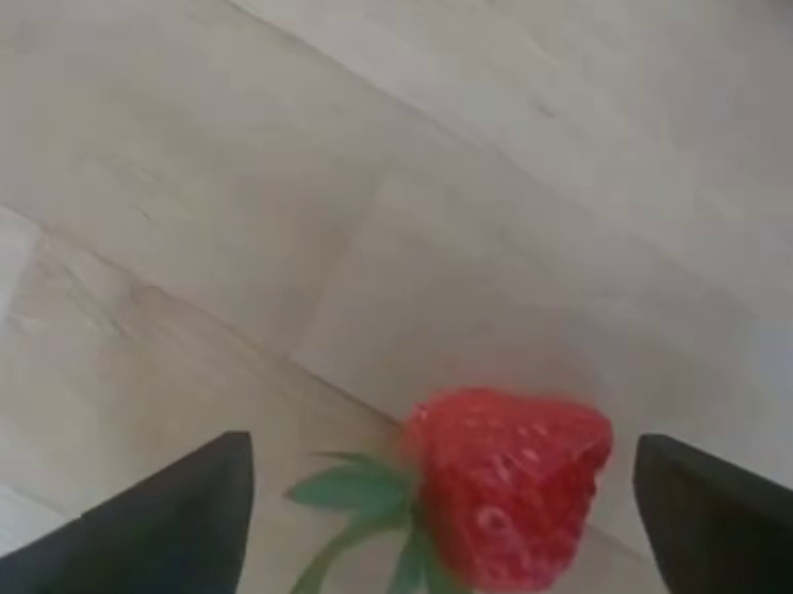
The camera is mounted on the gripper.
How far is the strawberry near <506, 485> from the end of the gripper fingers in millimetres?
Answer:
about 12 mm
